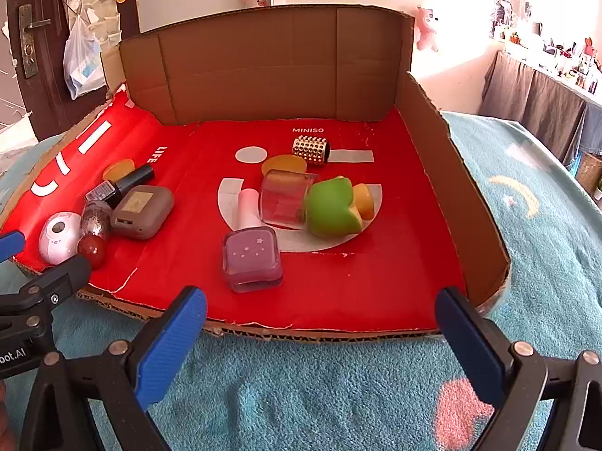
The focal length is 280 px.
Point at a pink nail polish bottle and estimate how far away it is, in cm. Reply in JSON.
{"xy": [251, 258], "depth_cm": 15.7}
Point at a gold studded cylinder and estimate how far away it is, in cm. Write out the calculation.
Position in the image: (312, 148)
Opposite edges: (292, 146), (329, 153)
Apparent span = sqrt((329 - 292)^2 + (153 - 146)^2) = 38 px
Actual span: about 3.3 cm
Depth = focal length * actual span / apparent span = 280 * 3.3 / 38 = 24.3 cm
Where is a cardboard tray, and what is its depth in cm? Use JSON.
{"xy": [289, 62], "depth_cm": 27.8}
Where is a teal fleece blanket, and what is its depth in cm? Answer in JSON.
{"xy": [249, 411], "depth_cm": 11.1}
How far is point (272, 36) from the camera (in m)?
0.257
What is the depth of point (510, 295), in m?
0.157
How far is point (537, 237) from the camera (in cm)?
19.4
